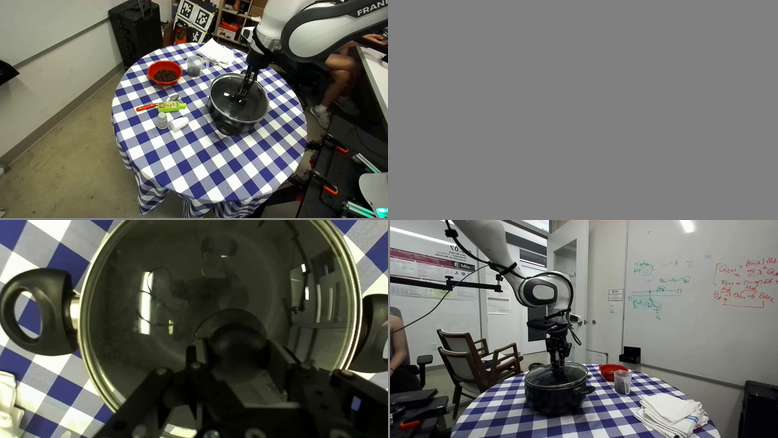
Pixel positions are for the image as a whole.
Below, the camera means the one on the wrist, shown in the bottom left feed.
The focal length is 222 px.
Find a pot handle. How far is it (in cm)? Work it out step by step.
Pixel: (56, 311)
Edges: (40, 268), (40, 354)
Size in pixels = 354 - 268 = 86 px
Actual size ≈ 7.9 cm
Distance from the camera = focal length * actual size / size in pixels = 222 * 7.9 / 86 = 20.4 cm
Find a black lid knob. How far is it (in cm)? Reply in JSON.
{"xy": [236, 350], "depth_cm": 14.9}
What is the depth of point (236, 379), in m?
0.15
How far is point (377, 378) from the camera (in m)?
0.36
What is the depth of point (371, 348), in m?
0.21
